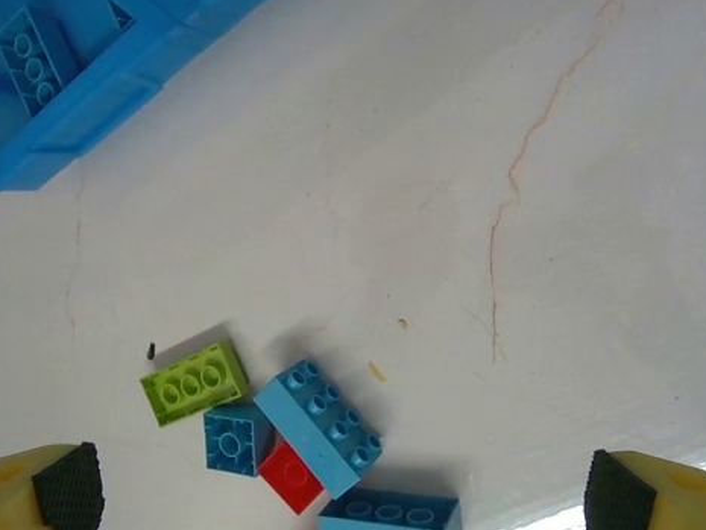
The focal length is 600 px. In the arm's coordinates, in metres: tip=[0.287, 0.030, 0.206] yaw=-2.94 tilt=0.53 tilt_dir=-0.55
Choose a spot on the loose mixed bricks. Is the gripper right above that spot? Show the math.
Loose mixed bricks: pixel (316, 422)
Spot straight below the gripper: (510, 294)
Error right in the image ≈ -0.085 m
Error up in the image ≈ -0.064 m
Image right, in the arm's axes = (cos(yaw), sin(yaw)) = (cos(-2.94), sin(-2.94)) = (-0.980, -0.200)
Image up, in the arm's axes = (-sin(yaw), cos(yaw)) = (0.200, -0.980)
Move = error right · image right + error up · image up = -0.085 · (-0.980, -0.200) + (-0.064) · (0.200, -0.980) = (0.070, 0.080) m
New position = tip + move = (0.287, 0.030) + (0.070, 0.080) = (0.357, 0.110) m
Distance to move = √(0.070² + 0.080²) = 0.106 m
Lined up (within 0.02 m)? 0.106 ≥ 0.02, so no
